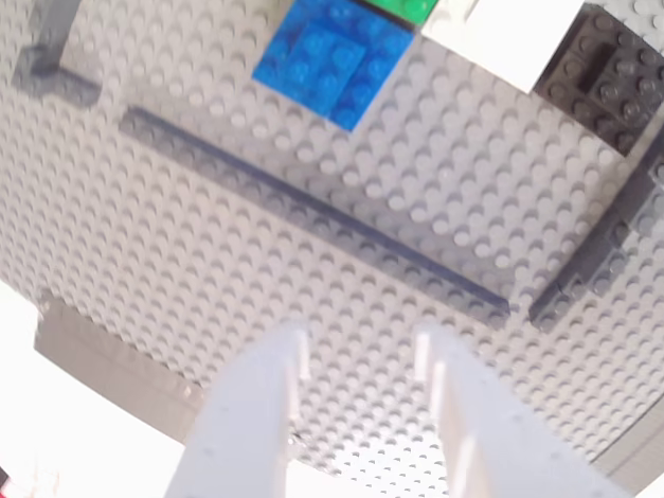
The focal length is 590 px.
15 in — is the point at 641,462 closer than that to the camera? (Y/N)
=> Y
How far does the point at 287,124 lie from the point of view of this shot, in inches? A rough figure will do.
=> Approximately 7 in.
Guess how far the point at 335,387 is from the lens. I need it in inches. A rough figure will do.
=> About 9 in from the camera.
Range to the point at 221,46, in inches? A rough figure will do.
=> About 7 in from the camera.
